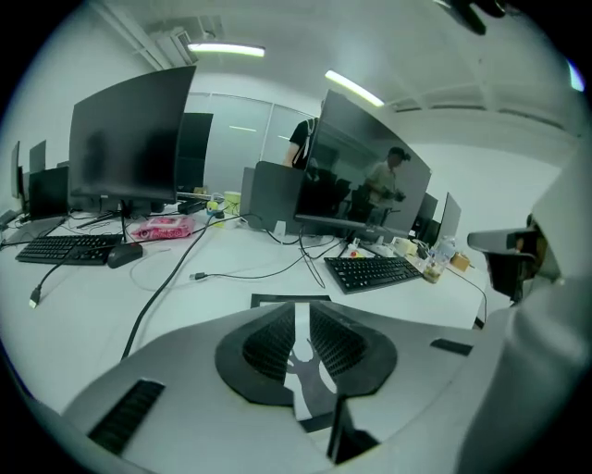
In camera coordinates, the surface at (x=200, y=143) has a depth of 50.9 centimeters.
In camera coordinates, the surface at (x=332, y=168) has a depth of 34.7 centimeters.
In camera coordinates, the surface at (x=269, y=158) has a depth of 253.9 centimeters.
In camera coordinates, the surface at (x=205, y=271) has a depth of 25.8 centimeters.
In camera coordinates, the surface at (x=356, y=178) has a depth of 38.1 centimeters.
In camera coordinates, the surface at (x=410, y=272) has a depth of 43.3 centimeters.
